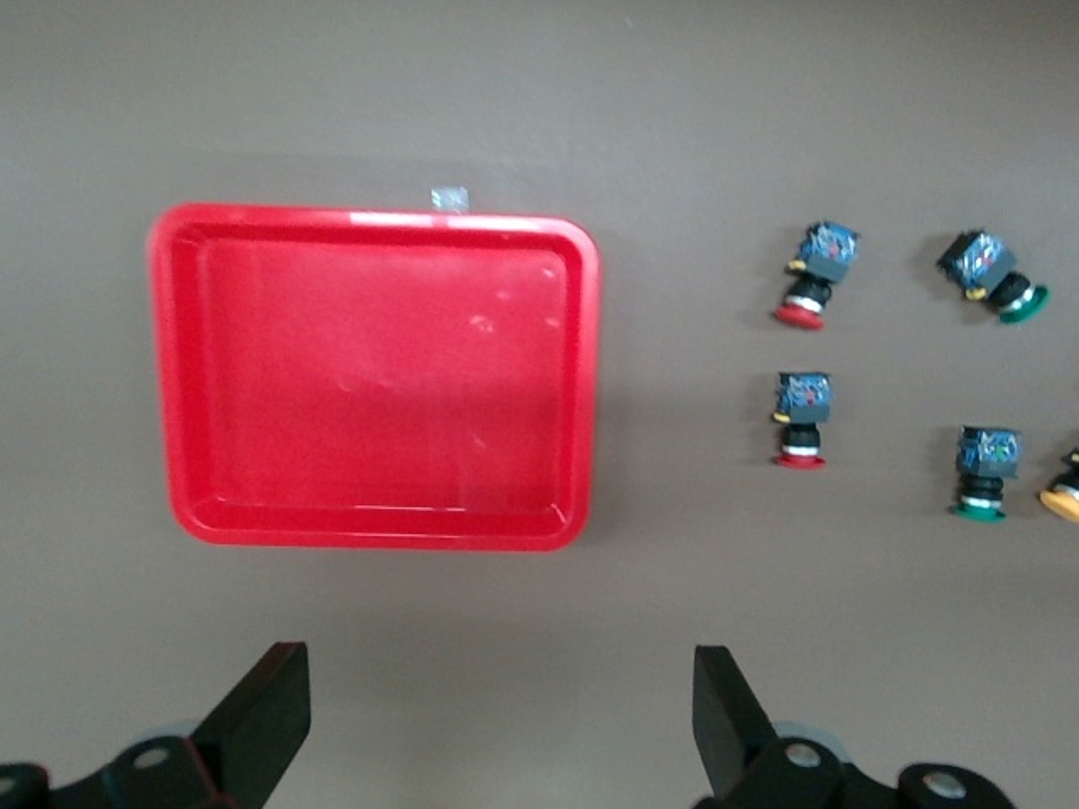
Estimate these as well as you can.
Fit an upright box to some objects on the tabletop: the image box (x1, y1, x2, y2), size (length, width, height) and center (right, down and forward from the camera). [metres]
small toy figure: [774, 221, 858, 330]; [0.081, 0.041, 0.030]; [0.213, -0.101, 0.510] m
small toy figure: [937, 231, 1049, 324]; [0.085, 0.043, 0.030]; [0.356, -0.101, 0.515] m
small toy figure: [772, 372, 831, 470]; [0.078, 0.039, 0.029]; [0.211, 0.011, 0.533] m
red plastic tray: [148, 204, 600, 551]; [0.328, 0.259, 0.035]; [-0.123, -0.015, 0.513] m
small toy figure: [953, 426, 1022, 522]; [0.078, 0.041, 0.027]; [0.376, 0.057, 0.548] m

